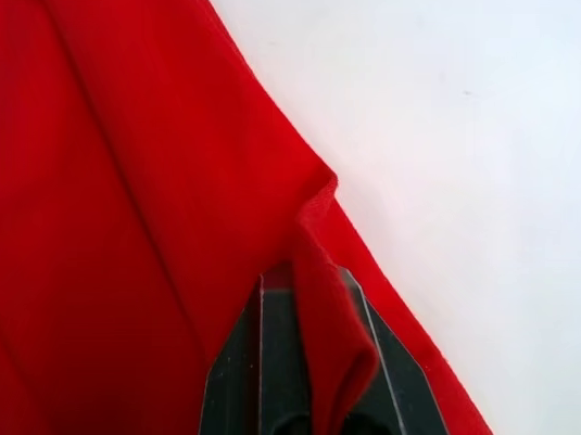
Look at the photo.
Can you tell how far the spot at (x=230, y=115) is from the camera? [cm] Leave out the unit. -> 11.1
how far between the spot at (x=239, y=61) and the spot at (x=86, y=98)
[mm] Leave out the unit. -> 44
